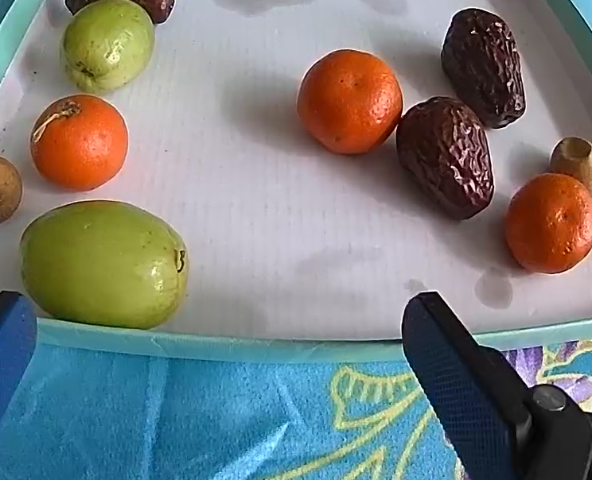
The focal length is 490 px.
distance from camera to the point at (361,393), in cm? 14.8 centimeters
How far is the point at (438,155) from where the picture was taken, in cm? 16.2 centimeters
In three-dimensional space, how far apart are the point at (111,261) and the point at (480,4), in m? 0.256 meters
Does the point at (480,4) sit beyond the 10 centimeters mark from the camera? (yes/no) Yes
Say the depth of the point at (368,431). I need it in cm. 14.2 centimeters
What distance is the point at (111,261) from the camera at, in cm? 12.2 centimeters
